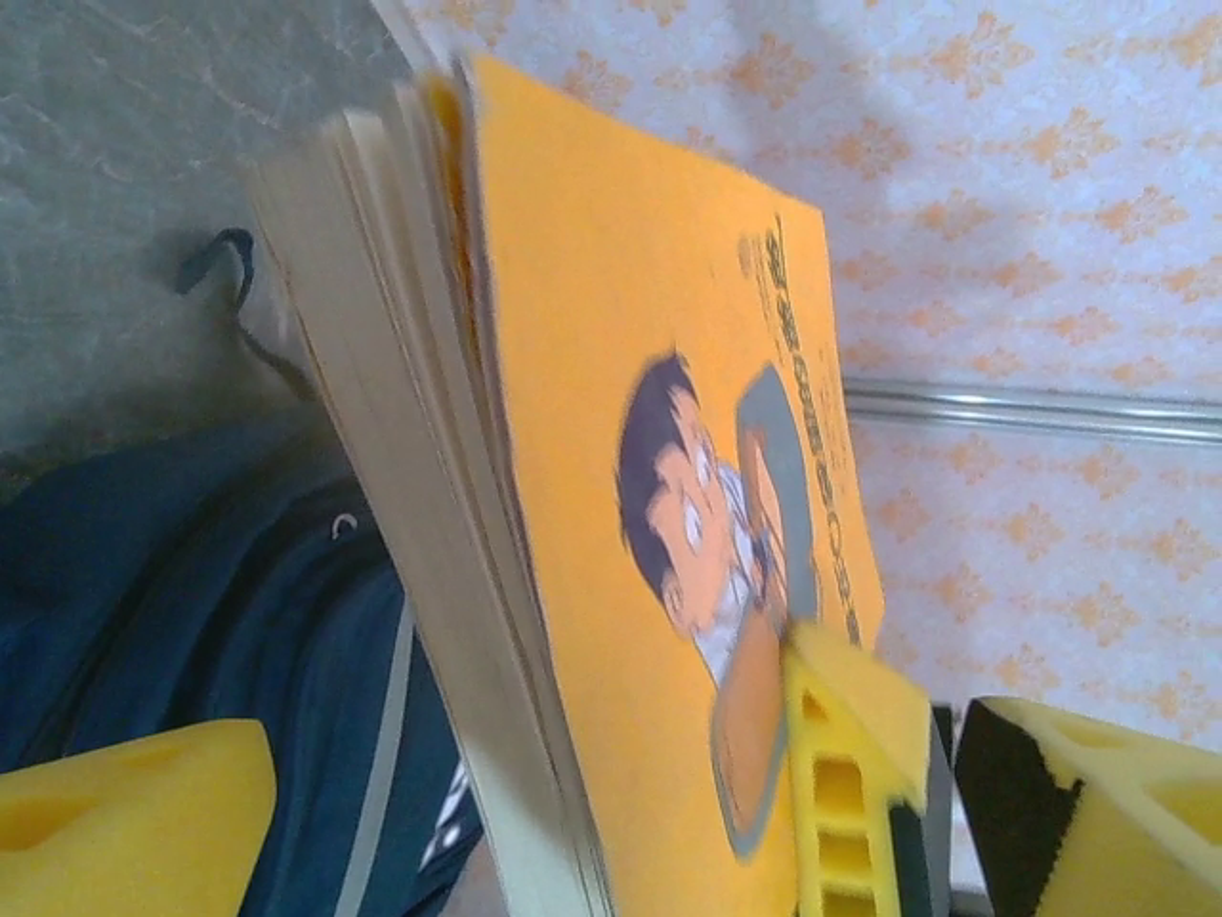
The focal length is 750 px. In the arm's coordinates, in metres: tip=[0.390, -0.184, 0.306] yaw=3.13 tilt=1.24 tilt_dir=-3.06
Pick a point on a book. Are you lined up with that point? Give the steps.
Book: pixel (566, 319)
Spot straight below the gripper: (611, 738)
Gap right in the picture ~ 0.011 m (measured parallel to the ground, though from here the point appears left of the landing spot)
Gap up in the picture ~ 0.050 m
Picture right, in the arm's axes = (cos(yaw), sin(yaw)) = (cos(3.13), sin(3.13)) = (-1.000, 0.012)
Picture up, in the arm's axes = (-sin(yaw), cos(yaw)) = (-0.012, -1.000)
Move = gap right * picture right + gap up * picture up = 0.011 * (-1.000, 0.012) + 0.050 * (-0.012, -1.000) = (-0.012, -0.050) m
New position = tip + move = (0.390, -0.184) + (-0.012, -0.050) = (0.378, -0.234) m
Length of the move = sqrt((-0.012)**2 + (-0.050)**2) = 0.051 m
Lined up (within 0.02 m)? 0.051 >= 0.02, so no
